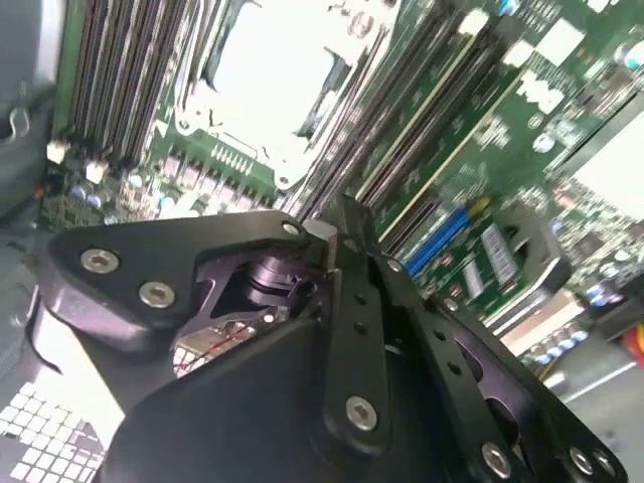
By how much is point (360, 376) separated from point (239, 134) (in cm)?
14.8

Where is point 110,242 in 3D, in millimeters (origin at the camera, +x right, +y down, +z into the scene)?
(-42, 1, 79)

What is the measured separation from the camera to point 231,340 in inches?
9.99

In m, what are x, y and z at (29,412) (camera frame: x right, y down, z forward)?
(-0.133, 0.080, 0.181)

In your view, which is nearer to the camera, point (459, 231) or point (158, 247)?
point (158, 247)

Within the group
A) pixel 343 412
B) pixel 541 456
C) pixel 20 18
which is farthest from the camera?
pixel 20 18

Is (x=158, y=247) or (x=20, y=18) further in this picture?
(x=20, y=18)

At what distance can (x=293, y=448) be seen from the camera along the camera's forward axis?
6.1cm

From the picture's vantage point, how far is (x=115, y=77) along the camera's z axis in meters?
0.18

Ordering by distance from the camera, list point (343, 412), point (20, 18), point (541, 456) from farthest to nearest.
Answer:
point (20, 18) → point (541, 456) → point (343, 412)

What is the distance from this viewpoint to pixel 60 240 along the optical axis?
7.3 centimetres

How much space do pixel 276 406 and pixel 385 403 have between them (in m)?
0.02

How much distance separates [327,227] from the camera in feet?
0.46

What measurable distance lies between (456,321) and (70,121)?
0.664 ft

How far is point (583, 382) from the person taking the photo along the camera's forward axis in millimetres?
234

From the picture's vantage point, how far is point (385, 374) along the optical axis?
0.07 meters

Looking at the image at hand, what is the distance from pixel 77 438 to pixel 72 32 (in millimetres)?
184

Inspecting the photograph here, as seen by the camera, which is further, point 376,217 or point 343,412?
point 376,217

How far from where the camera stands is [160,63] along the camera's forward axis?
0.18 meters

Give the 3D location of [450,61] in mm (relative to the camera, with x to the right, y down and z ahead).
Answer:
(53, -73, 163)

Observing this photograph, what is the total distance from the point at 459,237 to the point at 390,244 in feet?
0.12

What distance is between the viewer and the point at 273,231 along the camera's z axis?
11.6 centimetres

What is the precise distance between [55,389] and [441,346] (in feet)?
0.27
